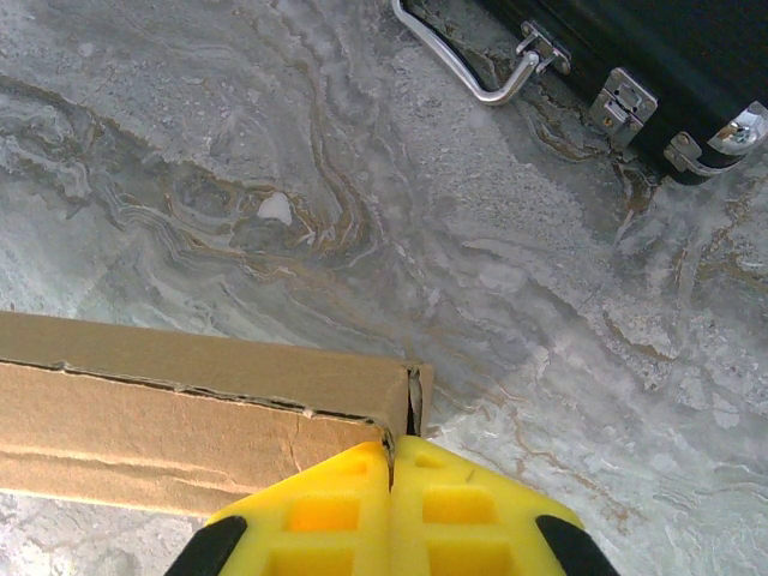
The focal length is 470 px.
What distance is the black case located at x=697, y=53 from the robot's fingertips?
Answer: ~21 centimetres.
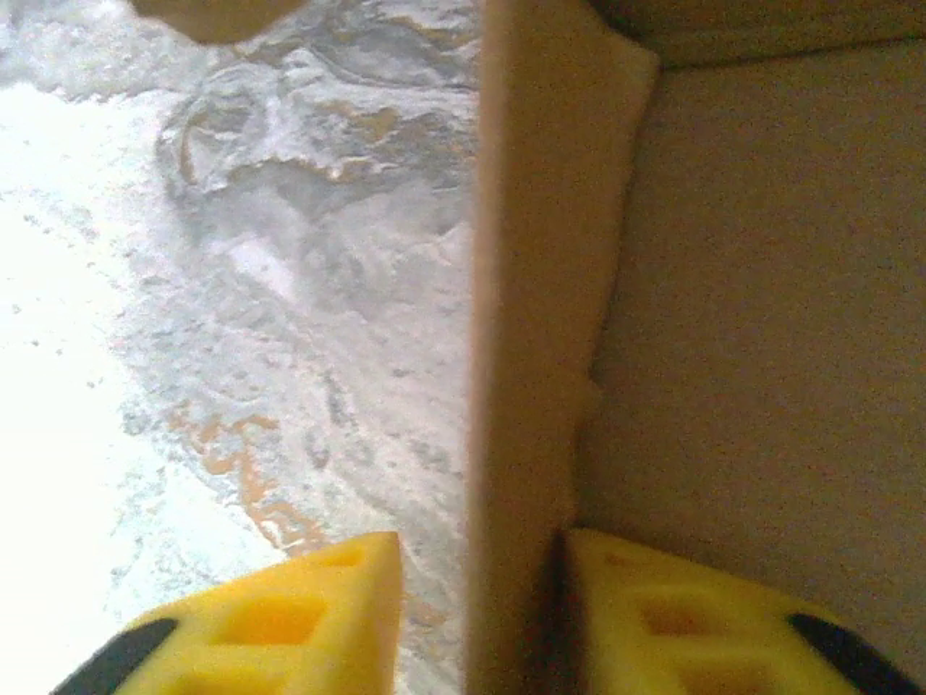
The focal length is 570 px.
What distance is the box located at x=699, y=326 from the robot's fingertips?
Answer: ~5 centimetres.
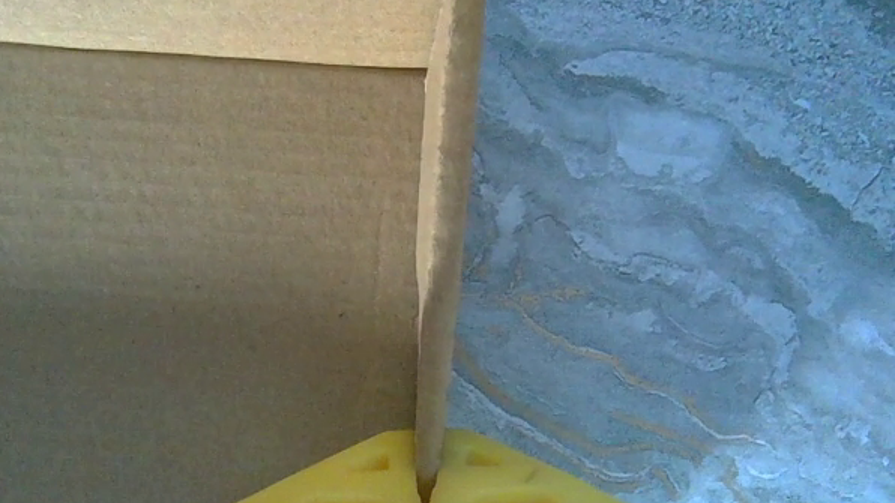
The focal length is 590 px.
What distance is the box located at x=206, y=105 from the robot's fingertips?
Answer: ~8 centimetres.
